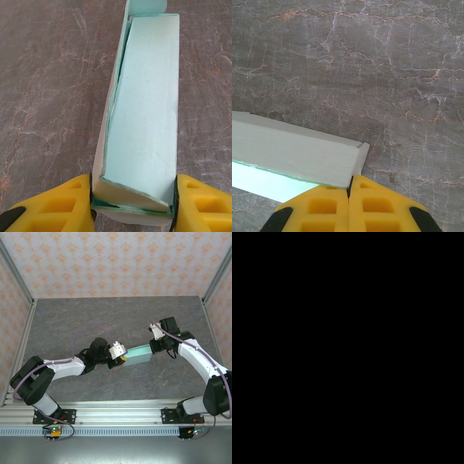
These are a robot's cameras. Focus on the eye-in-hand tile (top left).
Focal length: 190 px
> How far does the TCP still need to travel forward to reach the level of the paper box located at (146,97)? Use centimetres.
3.5 centimetres
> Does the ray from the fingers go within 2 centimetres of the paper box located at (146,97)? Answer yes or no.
no
